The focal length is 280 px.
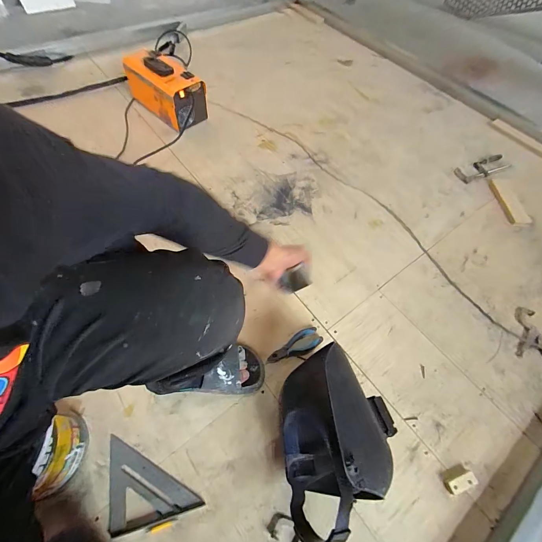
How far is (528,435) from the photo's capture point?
26.96 inches

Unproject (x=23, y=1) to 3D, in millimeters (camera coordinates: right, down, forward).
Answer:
(-1394, -1518, 1606)

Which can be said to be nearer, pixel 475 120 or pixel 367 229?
pixel 367 229

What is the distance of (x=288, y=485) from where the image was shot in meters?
0.61

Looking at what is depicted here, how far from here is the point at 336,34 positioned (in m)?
1.59

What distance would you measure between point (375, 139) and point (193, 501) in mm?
1313

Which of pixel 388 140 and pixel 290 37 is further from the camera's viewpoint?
pixel 290 37

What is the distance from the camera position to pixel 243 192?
3.355ft

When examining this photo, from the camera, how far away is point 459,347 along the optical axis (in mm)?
780

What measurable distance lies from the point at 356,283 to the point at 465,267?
356 mm

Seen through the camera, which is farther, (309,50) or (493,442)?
(309,50)

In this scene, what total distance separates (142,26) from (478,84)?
5.949 feet

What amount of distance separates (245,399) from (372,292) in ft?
1.54

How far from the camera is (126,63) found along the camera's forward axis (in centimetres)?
108.5

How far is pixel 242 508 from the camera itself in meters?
0.59

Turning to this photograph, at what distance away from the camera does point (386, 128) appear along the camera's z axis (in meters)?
1.19

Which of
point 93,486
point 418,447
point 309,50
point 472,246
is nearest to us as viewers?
point 93,486

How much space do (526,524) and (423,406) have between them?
0.26m

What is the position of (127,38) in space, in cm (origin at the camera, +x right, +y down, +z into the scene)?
(-73.9, -119.5, 146.4)

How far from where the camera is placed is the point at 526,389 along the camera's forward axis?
72.8cm

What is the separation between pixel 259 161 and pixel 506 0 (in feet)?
6.53

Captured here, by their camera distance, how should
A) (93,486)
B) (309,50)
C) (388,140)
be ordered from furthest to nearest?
1. (309,50)
2. (388,140)
3. (93,486)

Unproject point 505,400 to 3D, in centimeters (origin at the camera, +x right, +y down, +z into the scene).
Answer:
(58.7, 32.5, 71.4)
